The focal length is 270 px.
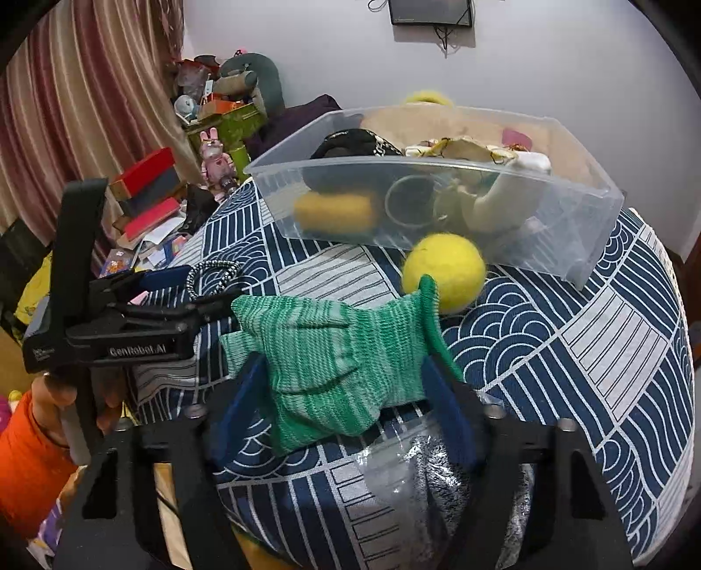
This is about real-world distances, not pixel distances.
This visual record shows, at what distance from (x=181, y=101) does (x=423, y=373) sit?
2134 mm

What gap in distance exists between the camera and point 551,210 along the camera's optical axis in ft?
0.369

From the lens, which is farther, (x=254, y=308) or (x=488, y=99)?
(x=488, y=99)

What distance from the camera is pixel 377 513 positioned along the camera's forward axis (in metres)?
0.091

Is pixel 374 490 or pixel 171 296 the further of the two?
pixel 171 296

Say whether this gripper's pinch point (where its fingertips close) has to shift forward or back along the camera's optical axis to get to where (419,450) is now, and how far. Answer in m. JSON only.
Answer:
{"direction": "back", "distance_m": 0.022}

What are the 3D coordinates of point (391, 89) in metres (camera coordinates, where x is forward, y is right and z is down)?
(1.181, 0.274, -1.120)

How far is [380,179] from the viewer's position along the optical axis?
0.151 metres

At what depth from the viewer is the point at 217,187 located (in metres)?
0.975

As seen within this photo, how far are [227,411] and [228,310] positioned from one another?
0.355 feet

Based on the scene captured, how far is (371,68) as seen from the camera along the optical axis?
1114mm

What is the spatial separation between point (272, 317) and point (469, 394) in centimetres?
8.4

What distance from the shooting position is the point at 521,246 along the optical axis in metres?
0.142

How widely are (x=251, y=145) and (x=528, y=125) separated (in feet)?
2.858

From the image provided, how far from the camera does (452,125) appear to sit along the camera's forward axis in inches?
8.93

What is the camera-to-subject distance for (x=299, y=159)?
0.236 m

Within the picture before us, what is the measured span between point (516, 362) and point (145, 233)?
0.951 meters

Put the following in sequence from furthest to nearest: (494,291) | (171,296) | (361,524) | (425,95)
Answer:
(425,95), (171,296), (494,291), (361,524)

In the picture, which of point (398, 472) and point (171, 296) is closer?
point (398, 472)

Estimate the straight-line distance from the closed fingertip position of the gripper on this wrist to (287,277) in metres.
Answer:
0.101

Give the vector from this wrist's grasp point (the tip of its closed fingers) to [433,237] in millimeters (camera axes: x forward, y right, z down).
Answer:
(17, 50, -67)

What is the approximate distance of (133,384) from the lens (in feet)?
0.526

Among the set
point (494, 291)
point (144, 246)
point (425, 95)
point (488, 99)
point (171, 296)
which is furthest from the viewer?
point (425, 95)

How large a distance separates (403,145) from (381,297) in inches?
7.92

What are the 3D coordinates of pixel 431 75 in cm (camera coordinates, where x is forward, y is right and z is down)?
(102.6, 46.7, -113.1)

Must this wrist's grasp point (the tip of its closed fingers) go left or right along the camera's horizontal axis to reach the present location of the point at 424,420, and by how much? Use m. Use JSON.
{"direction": "right", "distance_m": 0.039}

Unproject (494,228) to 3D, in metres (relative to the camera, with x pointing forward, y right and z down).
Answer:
(0.143, 0.092, -0.038)
